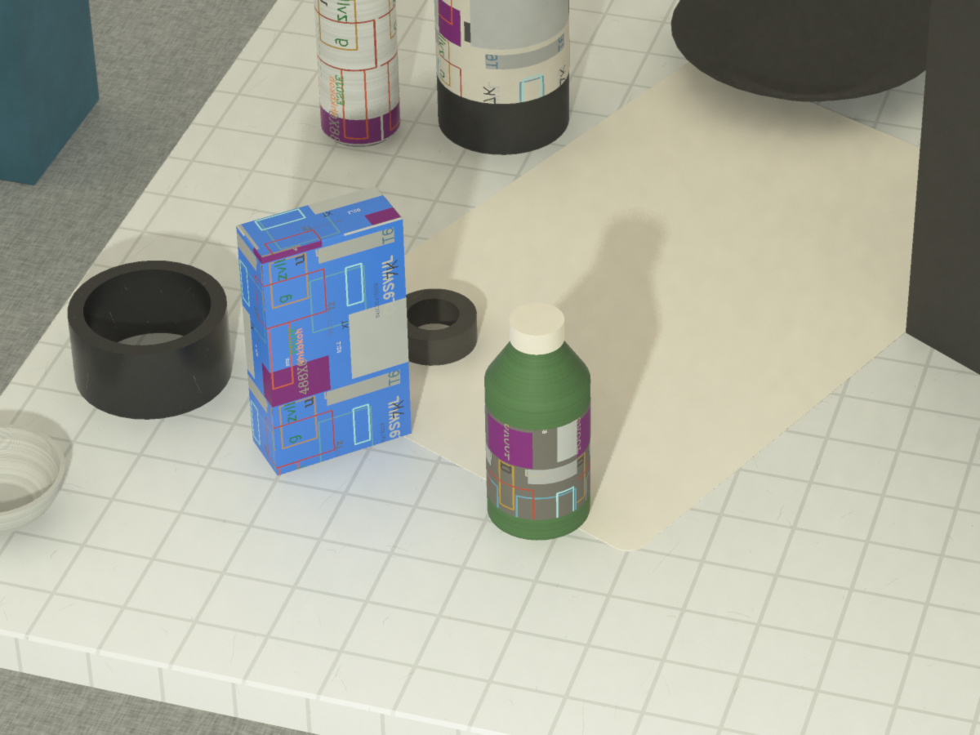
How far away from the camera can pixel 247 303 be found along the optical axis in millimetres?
1817

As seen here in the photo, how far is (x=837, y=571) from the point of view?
1788 mm

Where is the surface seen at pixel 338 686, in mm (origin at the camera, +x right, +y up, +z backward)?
(-81, -170, -1720)

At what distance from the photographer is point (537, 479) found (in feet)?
5.856

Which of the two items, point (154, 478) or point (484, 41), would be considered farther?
point (484, 41)

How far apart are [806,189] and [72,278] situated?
1.611m

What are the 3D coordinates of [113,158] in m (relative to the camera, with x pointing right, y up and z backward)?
(-0.437, 0.242, -3.739)

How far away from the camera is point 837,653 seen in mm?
1734

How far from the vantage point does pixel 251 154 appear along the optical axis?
212.8 cm

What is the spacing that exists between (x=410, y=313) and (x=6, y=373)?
1529 millimetres

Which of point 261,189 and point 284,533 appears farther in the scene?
point 261,189

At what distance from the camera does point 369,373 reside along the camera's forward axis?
1.848 meters

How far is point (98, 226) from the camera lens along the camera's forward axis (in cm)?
363.0

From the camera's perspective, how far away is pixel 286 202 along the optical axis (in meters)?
2.084

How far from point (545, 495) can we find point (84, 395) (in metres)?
0.306

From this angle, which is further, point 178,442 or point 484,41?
point 484,41

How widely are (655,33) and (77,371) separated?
538mm
